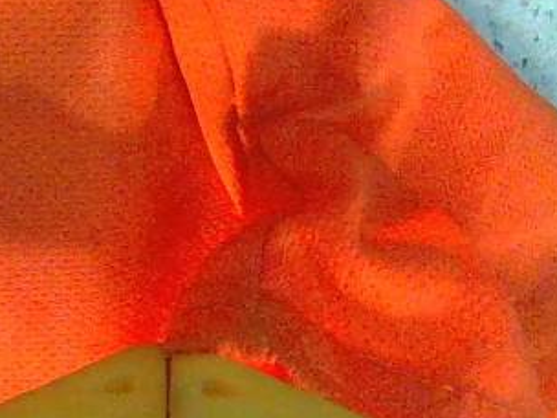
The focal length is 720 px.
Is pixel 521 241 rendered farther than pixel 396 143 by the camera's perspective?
Yes

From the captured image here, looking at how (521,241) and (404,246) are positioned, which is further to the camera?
(521,241)

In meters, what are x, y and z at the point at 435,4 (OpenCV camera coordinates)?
(0.030, -0.039, 0.139)

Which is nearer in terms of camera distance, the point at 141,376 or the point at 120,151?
the point at 141,376

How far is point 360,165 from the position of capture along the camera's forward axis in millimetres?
128

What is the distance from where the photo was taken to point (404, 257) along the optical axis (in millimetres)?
127

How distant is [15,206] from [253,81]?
0.149 ft

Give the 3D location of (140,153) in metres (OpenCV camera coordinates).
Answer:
(-0.023, -0.009, 0.116)

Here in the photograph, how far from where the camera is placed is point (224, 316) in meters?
0.110

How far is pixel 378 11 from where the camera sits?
13.0cm

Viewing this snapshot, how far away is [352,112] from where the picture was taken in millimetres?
132

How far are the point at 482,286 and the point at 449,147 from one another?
0.029m

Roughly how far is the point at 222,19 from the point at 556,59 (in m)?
0.101

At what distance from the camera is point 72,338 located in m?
0.114

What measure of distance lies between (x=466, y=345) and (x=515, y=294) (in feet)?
0.148

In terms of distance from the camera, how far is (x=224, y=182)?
0.127 metres

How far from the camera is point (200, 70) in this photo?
11.8 centimetres

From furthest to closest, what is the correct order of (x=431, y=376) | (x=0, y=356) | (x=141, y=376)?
(x=431, y=376) > (x=0, y=356) > (x=141, y=376)

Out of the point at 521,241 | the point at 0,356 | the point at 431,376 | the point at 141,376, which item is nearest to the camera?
the point at 141,376

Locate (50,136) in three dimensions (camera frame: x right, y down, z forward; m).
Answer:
(-0.035, -0.011, 0.106)

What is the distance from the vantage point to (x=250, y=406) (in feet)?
0.251
